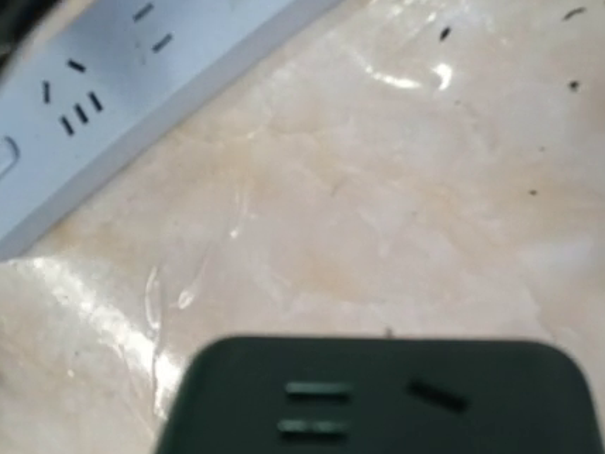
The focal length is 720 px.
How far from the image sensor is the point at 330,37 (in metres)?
0.233

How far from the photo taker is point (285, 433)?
8.1 centimetres

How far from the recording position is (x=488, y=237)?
22.4cm

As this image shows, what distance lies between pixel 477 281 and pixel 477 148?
0.139 feet

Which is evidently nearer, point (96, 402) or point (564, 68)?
point (564, 68)

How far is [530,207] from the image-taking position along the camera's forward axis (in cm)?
22.0

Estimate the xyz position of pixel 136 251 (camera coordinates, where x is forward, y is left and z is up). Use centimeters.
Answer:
(25.5, 5.9, -0.9)

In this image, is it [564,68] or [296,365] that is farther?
[564,68]

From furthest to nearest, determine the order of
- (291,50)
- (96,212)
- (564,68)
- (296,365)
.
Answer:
(96,212) → (291,50) → (564,68) → (296,365)

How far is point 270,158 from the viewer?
24.1 cm

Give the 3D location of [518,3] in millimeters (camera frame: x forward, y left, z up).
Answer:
(218, -68, 72)

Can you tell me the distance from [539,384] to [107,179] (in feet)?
0.663

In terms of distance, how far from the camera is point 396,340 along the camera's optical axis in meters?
0.092

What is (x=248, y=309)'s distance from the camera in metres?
0.246

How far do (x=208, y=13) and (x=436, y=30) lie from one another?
0.072 m

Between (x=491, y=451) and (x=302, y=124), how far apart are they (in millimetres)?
174

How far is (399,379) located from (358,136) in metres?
0.154

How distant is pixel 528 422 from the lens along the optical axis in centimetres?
7.8

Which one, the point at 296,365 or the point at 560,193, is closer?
the point at 296,365

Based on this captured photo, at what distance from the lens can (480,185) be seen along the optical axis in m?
0.224

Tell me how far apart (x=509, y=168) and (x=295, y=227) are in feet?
0.238

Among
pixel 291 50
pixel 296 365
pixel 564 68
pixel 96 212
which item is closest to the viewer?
pixel 296 365

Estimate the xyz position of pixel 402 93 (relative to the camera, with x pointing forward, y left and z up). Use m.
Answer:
(0.229, -0.032, 0.043)
